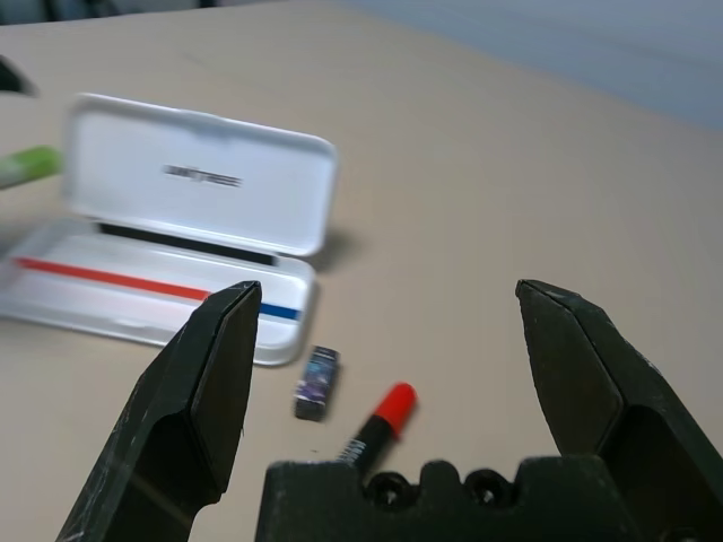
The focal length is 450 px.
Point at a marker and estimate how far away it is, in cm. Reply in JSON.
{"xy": [385, 424], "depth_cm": 23.4}
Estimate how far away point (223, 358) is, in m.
0.09
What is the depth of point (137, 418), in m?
0.07
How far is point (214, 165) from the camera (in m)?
0.30
